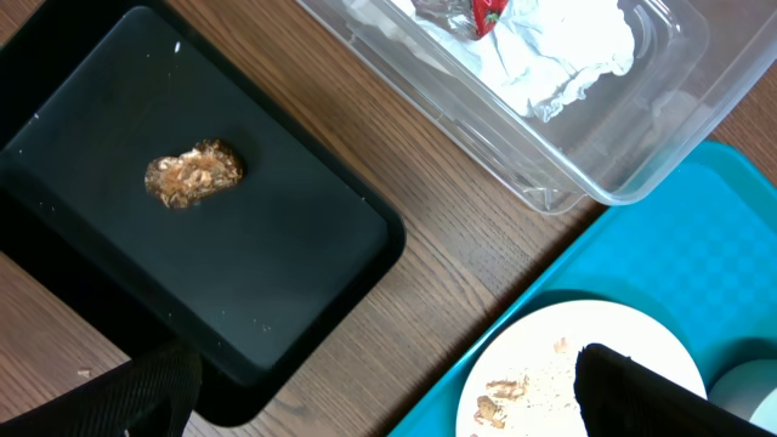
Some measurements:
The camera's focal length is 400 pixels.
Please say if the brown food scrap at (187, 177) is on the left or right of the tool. Left.
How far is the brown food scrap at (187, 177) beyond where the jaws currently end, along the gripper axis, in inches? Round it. About 7in.
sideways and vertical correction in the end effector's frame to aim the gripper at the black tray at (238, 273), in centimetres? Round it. 11cm left and 9cm down.
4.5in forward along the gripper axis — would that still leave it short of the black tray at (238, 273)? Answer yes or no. Yes.
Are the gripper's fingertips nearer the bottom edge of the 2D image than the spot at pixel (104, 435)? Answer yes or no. No.
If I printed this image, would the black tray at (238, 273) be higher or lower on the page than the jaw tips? Higher.
